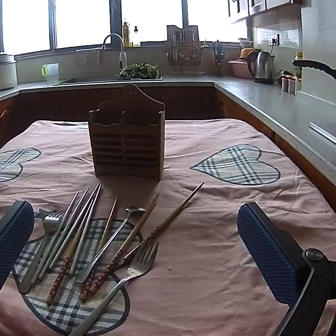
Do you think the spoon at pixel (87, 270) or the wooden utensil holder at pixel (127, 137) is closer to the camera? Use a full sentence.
When the spoon at pixel (87, 270) and the wooden utensil holder at pixel (127, 137) are compared by distance to the camera, the closer is the spoon.
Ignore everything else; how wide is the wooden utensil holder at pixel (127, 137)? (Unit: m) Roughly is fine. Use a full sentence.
The width across the wooden utensil holder at pixel (127, 137) works out to 0.15 meters.
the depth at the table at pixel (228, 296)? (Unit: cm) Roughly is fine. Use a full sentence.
The table at pixel (228, 296) has a depth from the camera of 21 centimeters.
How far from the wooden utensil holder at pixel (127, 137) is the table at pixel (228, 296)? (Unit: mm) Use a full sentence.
The distance from the table at pixel (228, 296) to the wooden utensil holder at pixel (127, 137) is 339 millimeters.
